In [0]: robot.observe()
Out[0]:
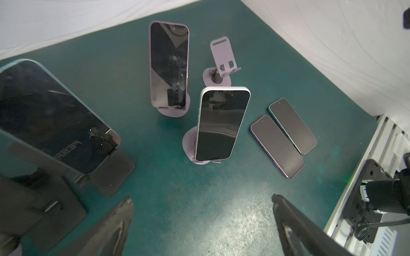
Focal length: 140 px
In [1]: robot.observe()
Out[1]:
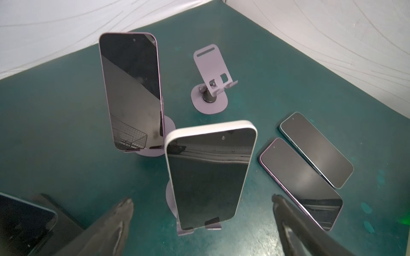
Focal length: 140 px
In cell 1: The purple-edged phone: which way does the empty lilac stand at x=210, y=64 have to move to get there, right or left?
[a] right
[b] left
b
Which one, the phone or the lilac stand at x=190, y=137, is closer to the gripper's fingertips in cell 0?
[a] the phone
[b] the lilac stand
a
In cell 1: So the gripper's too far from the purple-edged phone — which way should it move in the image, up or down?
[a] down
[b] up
b
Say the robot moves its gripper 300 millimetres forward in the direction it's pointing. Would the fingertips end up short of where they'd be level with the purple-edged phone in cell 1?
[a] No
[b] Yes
a
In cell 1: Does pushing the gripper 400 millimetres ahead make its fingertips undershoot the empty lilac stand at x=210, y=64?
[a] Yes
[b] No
b
